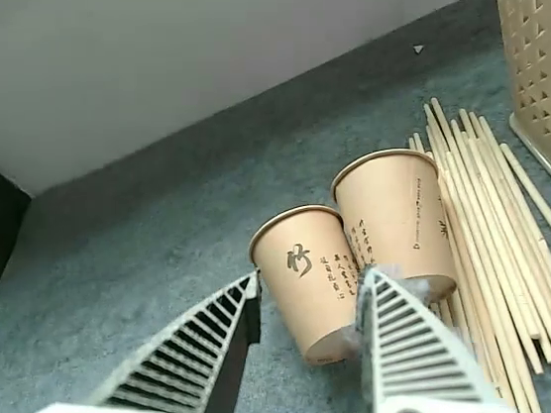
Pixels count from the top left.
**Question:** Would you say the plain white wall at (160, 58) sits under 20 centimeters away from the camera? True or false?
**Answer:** false

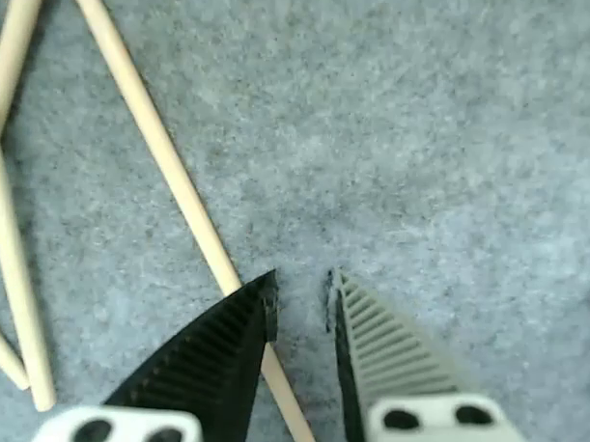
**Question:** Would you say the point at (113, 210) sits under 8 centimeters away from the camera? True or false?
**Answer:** false

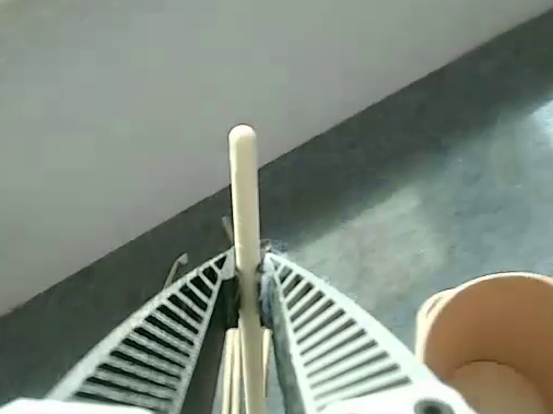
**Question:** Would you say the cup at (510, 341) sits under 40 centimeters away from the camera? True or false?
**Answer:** true

